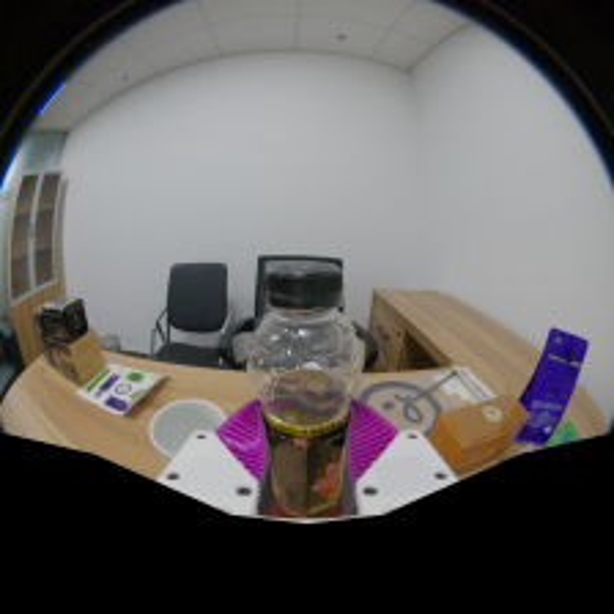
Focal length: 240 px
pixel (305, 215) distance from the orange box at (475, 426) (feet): 4.7
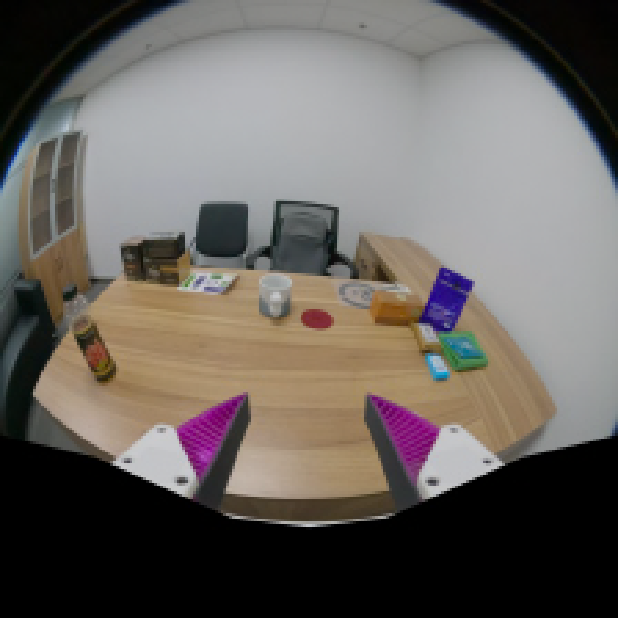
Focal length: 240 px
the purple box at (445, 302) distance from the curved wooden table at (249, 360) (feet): 1.9
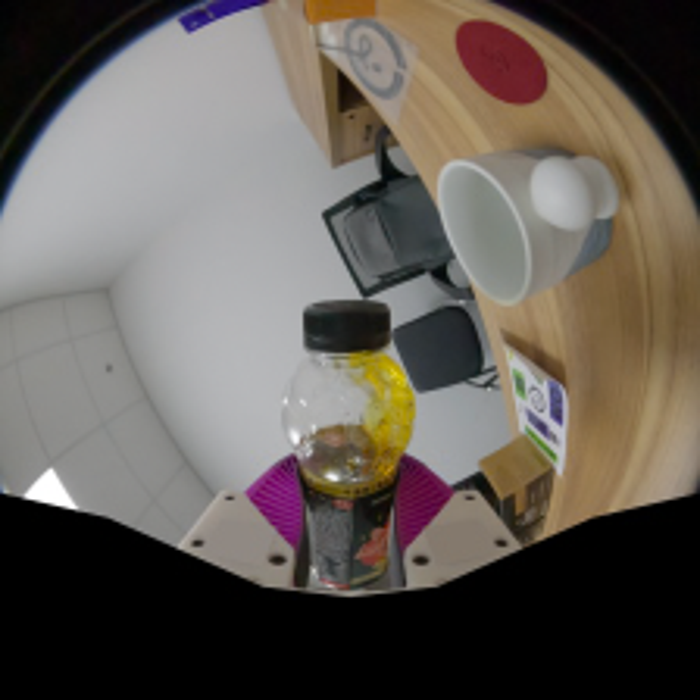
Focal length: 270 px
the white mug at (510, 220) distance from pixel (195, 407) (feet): 6.6
